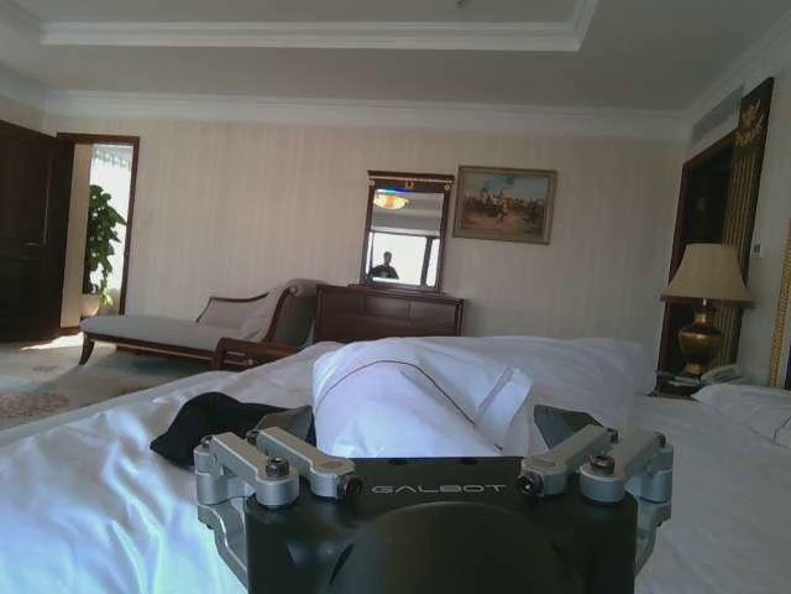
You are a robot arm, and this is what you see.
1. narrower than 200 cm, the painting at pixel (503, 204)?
Yes
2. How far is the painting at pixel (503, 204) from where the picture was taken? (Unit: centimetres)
Roughly 400.0 cm.
